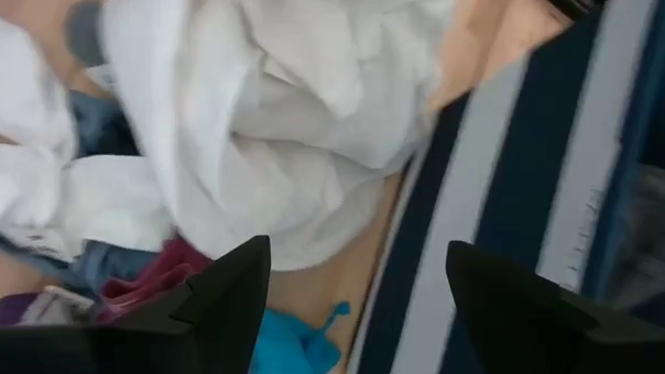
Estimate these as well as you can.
Estimate depth: the spot at (635, 204).
1) 41.5 cm
2) 24.2 cm
-> 2
distance camera the spot at (55, 321)
1) 17.8 cm
2) 11.7 cm
3) 27.0 cm
4) 41.0 cm
-> 3
How long would a straight line from the spot at (635, 204) to the spot at (409, 90) be?
1) 2.4 cm
2) 4.8 cm
3) 9.5 cm
4) 19.0 cm
-> 4
From the camera, how far is the spot at (388, 165)?
1) 39.7 cm
2) 18.5 cm
3) 8.6 cm
4) 85.1 cm
-> 1
Check which of the spot at (619, 156) and the spot at (15, 18) is farther from the camera.
1) the spot at (15, 18)
2) the spot at (619, 156)
-> 1
Looking at this photo, what's the depth of the spot at (409, 90)?
1) 12.5 cm
2) 20.3 cm
3) 32.9 cm
-> 3
Taking depth into account, what's the distance between the spot at (388, 165) and the spot at (55, 321)?
1) 71.4 cm
2) 15.3 cm
3) 33.1 cm
4) 7.1 cm
-> 3
